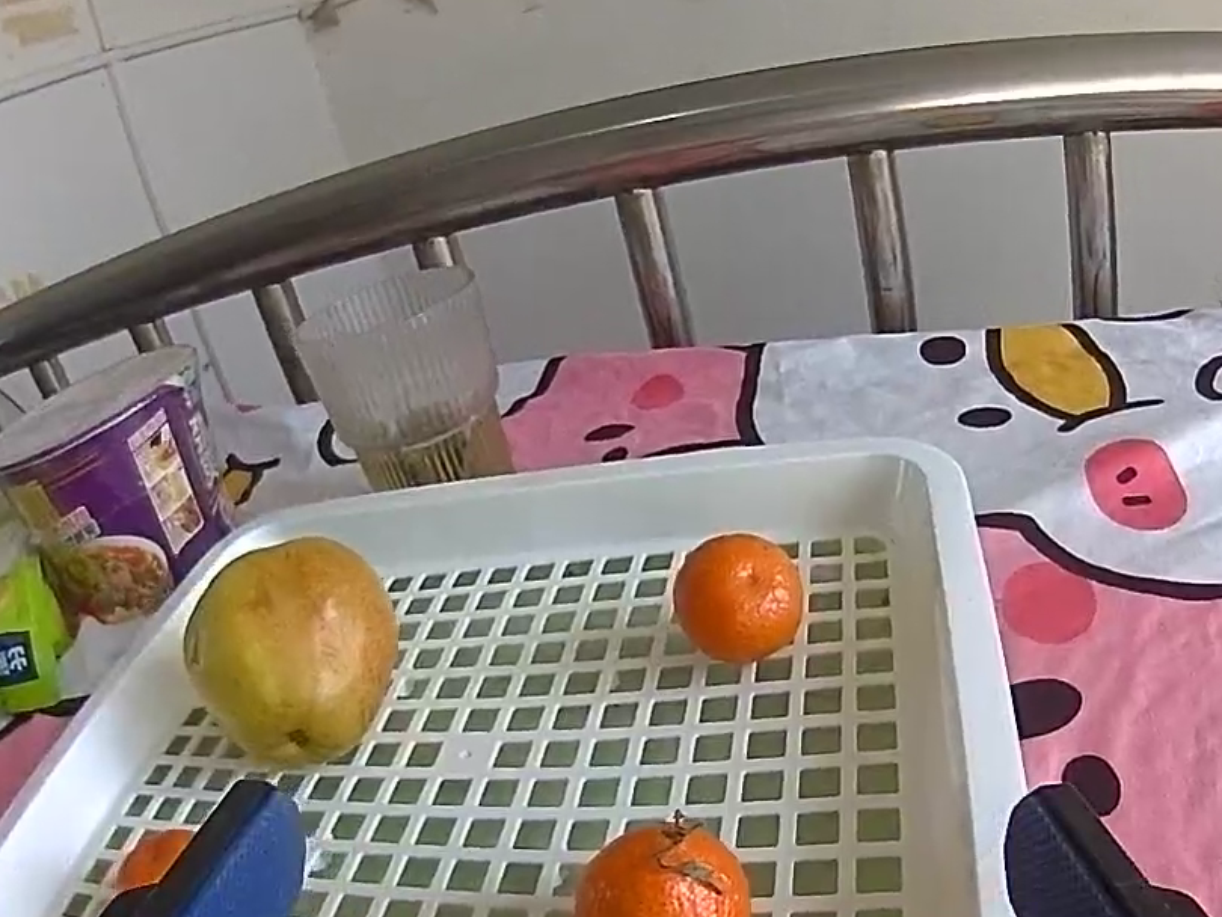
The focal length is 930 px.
<question>Would pulling the pear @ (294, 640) to the left bring it closer to the centre of the photo?</question>
<answer>no</answer>
<question>Is the pear closer to the image's right edge than to its left edge?</question>
<answer>no</answer>
